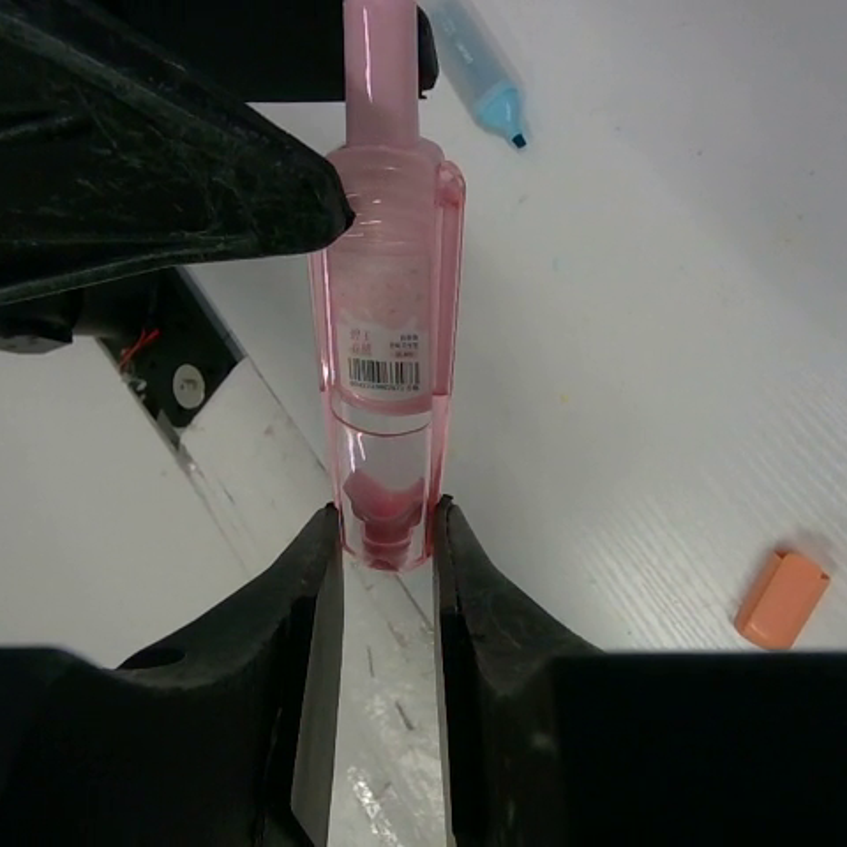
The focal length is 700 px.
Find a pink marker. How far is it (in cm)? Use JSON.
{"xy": [387, 281], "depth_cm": 11.8}
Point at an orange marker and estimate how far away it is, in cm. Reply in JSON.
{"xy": [779, 604], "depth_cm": 28.3}
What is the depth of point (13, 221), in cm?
11.0
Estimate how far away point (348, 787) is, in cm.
6.6
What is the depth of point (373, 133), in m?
0.109
